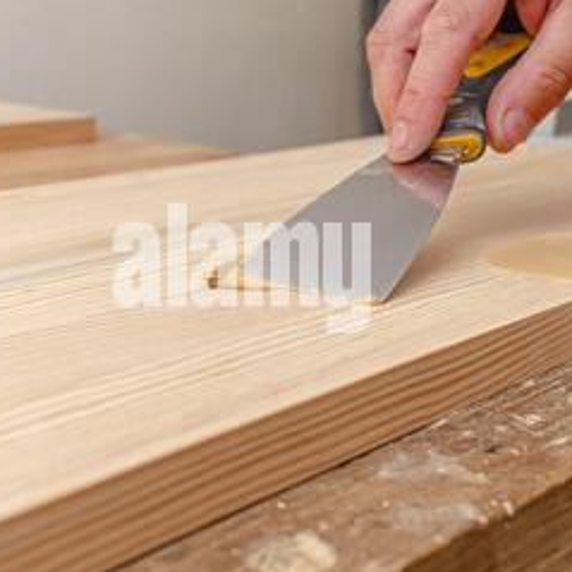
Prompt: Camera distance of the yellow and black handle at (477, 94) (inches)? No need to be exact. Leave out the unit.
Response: 31

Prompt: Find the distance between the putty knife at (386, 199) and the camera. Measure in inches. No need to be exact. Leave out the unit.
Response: 29

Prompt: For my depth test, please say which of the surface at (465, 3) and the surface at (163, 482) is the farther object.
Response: surface at (465, 3)

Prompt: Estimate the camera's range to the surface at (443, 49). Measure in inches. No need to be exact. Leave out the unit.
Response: 30

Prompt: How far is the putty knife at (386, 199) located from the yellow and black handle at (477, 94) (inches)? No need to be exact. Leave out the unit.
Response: 3

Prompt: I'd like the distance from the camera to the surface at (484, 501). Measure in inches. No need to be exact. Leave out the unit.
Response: 23

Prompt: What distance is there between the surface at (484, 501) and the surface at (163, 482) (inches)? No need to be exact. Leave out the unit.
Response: 4

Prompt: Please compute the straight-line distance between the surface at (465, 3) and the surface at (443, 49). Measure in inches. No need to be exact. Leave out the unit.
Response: 1

